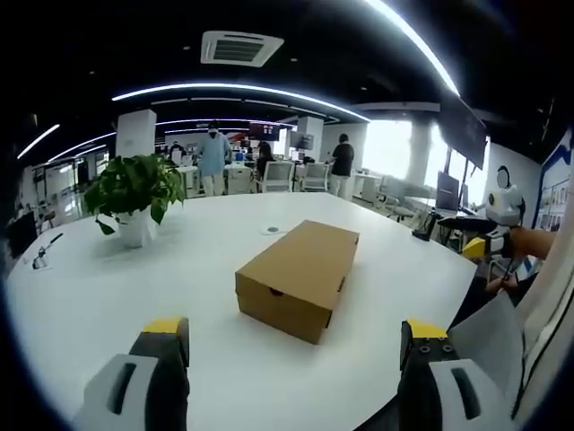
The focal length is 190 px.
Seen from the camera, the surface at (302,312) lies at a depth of 24.9 cm.
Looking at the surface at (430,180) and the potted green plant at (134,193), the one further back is the surface at (430,180).
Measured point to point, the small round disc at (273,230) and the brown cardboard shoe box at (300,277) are 40.1 cm apart.
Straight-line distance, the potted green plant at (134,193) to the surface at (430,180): 492.0 cm.
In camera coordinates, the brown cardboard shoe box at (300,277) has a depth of 28.7 cm.
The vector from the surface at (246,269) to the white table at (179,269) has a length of 23.8 cm.
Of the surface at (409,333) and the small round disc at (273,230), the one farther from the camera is the small round disc at (273,230).
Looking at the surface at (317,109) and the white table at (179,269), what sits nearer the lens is the white table at (179,269).
